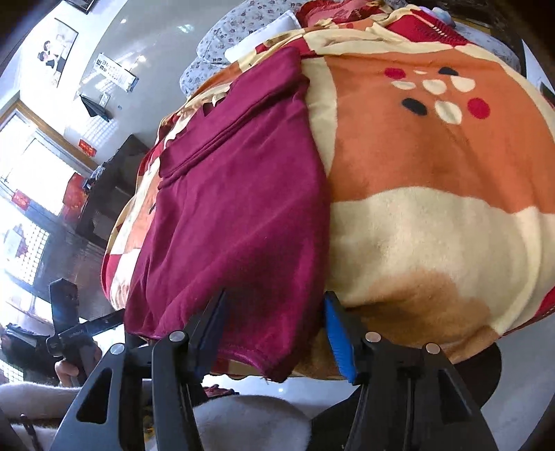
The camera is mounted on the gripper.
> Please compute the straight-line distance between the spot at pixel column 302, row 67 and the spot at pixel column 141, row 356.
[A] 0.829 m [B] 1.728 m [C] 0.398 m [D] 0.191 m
[C]
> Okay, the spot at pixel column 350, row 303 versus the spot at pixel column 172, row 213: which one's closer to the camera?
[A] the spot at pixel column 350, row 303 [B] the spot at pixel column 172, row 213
[A]
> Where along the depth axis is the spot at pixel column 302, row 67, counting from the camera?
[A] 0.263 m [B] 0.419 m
[A]
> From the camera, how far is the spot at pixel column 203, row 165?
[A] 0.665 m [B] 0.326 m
[B]
